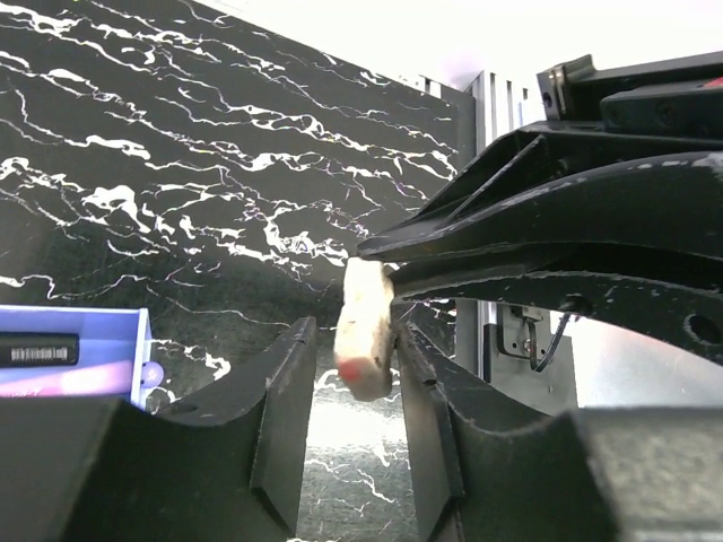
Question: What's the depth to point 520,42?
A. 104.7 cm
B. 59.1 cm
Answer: B

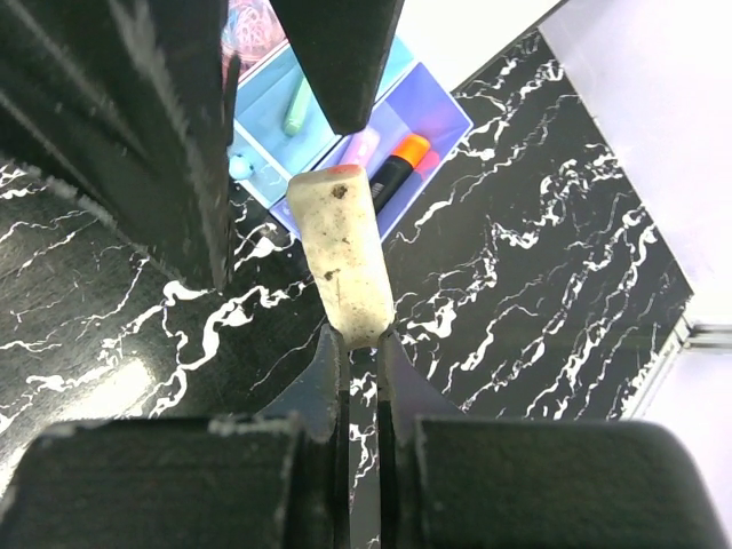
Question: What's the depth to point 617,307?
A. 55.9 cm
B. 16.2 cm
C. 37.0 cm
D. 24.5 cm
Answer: A

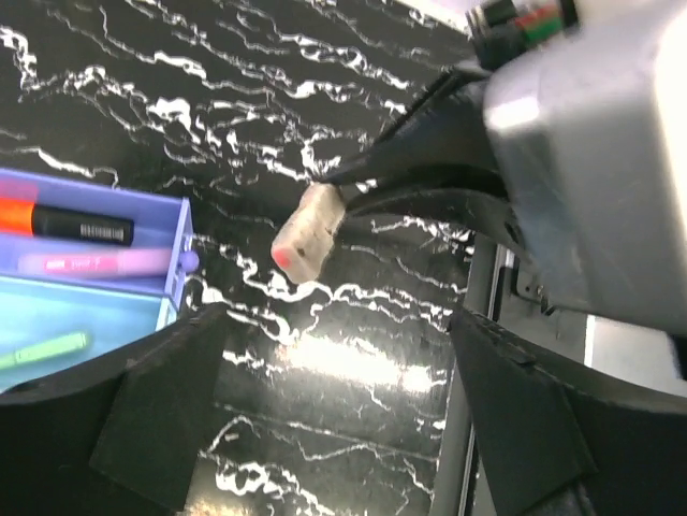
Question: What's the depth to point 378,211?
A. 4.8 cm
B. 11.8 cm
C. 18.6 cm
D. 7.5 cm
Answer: C

